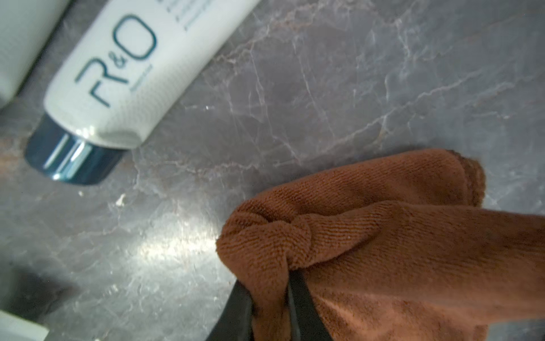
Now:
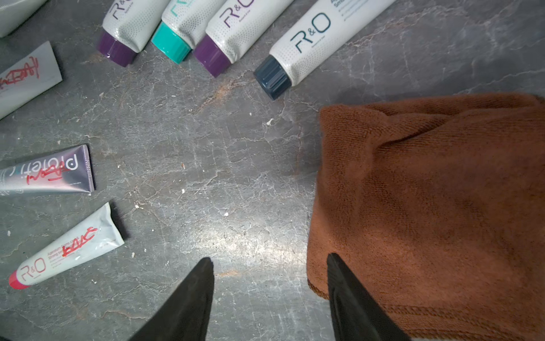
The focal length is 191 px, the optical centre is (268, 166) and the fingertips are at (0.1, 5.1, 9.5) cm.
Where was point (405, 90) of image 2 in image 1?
[311, 126]
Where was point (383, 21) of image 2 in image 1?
[265, 17]
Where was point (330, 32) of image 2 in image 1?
[162, 58]
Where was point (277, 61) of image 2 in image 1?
[63, 128]
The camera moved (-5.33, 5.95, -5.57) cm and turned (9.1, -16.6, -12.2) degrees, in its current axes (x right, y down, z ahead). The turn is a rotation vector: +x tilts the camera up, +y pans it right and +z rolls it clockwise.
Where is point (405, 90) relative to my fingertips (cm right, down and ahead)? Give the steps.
Same point in image 1: (311, 126)
Lens distortion: small
Corrected for the turn = (311, 126) rotated by (-9.1, 16.6, 12.2) degrees = (379, 171)
Parallax in y = 171 - 90 = 81 px
Pixels from centre = 171 - 166 = 5 px
Depth = (focal length · move down - pixels from centre · move ahead) / parallax = (191 · 5.95 - 5 · (-5.57)) / 81 = (1136.45 - (-27.85)) / 81 = 1164.3 / 81 = 14.4 cm
Right of the camera ≈ 10.3 cm
Down from the camera ≈ -5.4 cm
From the fingertips = (right, down, depth) - fingertips = (10.3, -5.4, 14.4) - (0.1, 5.1, 9.5) = (10.2, -10.5, 4.9) cm
If I closed now, would that point be between the fingertips? no
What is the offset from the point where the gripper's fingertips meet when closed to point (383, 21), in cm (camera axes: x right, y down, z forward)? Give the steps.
Same point in image 1: (265, 17)
Lens distortion: small, but non-square pixels can throw off triangulation
Estimated depth ≈ 15.1 cm
Right of the camera ≈ 9.2 cm
Down from the camera ≈ -10.7 cm
From the fingertips = (right, down, depth) - fingertips = (9.2, -10.7, 15.1) - (0.1, 5.1, 9.5) = (9.1, -15.8, 5.6) cm
If I closed now, would that point be between the fingertips? no
